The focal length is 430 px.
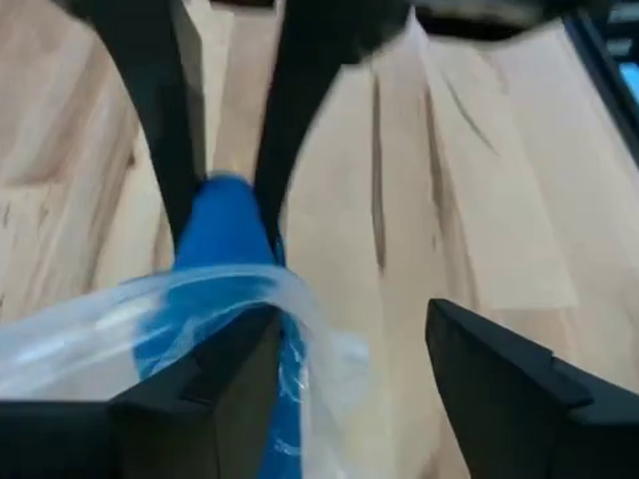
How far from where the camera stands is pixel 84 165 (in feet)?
0.84

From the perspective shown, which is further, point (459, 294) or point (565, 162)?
point (565, 162)

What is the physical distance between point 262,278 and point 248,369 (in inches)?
1.61

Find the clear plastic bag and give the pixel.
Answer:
(73, 347)

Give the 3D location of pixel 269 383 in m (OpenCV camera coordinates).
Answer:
(-0.011, 0.031, 0.090)

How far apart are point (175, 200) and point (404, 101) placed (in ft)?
0.65

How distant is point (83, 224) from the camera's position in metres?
0.23

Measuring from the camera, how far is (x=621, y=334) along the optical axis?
190mm

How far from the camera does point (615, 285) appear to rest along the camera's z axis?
0.665 feet

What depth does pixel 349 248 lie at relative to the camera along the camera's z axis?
0.22m

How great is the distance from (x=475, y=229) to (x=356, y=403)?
0.11 meters

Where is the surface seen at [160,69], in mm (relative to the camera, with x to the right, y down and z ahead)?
(-40, -42, 106)

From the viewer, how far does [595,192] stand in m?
0.23

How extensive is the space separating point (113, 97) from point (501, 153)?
0.25 metres

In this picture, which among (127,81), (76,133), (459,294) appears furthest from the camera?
(76,133)

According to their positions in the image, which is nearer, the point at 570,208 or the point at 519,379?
the point at 519,379

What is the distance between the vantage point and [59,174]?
25.4 centimetres

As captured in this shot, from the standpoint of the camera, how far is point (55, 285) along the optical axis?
21.4cm
